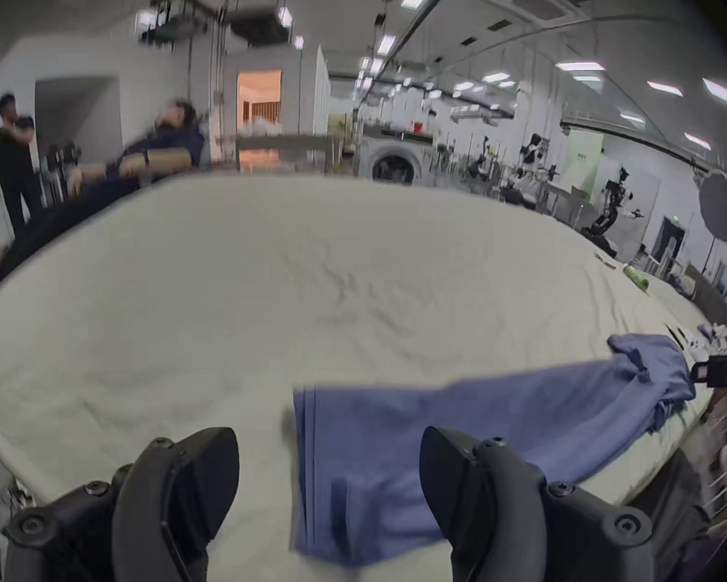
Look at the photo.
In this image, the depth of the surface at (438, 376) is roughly 9.5 inches.
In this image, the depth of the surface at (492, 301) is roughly 14.6 inches.
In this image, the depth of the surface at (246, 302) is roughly 11.4 inches.
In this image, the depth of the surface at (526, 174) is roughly 165.5 inches.
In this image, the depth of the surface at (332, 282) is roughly 13.7 inches.
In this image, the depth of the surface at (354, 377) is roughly 8.9 inches.
